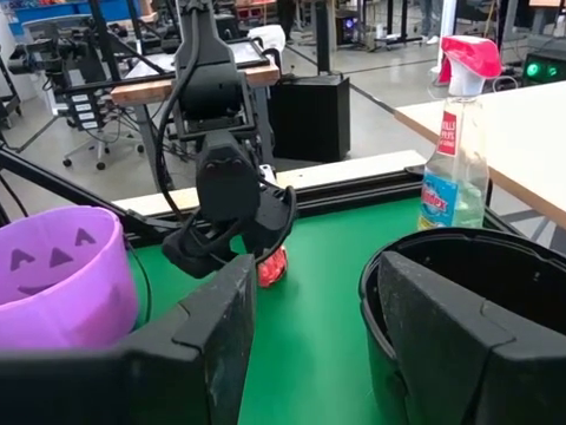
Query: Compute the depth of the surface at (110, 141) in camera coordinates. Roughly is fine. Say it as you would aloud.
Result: three hundred forty-four centimetres
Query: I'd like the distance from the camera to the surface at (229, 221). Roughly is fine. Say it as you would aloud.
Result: forty centimetres
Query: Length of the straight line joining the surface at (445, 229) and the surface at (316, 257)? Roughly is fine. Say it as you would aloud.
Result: twenty-three centimetres
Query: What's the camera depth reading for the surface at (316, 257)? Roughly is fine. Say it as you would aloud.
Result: fifty-five centimetres
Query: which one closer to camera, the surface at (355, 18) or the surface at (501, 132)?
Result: the surface at (501, 132)
